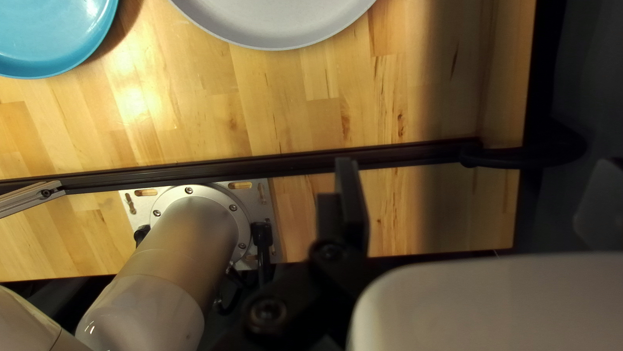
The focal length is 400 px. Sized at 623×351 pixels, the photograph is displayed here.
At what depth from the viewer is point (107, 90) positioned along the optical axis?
0.439 m

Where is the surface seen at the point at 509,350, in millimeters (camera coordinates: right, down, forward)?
(31, 27, 62)

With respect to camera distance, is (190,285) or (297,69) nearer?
(190,285)

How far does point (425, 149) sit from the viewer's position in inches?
17.34

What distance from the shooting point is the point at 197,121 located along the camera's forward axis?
44.8 cm

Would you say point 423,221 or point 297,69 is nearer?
point 297,69

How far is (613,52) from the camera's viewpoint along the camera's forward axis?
1.310ft

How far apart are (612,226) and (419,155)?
31.2 centimetres

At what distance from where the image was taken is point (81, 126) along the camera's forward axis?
45.9 centimetres

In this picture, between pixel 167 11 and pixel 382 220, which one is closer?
pixel 167 11

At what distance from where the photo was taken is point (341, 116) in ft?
1.428

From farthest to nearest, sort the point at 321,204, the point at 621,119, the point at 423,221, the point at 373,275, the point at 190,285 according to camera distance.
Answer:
the point at 423,221
the point at 621,119
the point at 190,285
the point at 321,204
the point at 373,275

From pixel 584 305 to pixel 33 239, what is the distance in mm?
636

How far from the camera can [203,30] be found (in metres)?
0.382

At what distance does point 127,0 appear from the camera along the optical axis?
39.7cm

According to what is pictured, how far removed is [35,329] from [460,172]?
0.409 m

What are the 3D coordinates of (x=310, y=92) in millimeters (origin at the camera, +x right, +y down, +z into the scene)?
(-1, -87, 426)

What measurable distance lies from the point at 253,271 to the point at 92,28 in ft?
1.108

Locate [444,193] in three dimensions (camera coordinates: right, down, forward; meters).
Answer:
(0.154, 0.020, 0.468)

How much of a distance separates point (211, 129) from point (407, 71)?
0.221 metres

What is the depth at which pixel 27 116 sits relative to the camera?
0.458 metres

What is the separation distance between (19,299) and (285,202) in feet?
0.943

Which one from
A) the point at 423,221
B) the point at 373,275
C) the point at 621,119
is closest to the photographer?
the point at 373,275
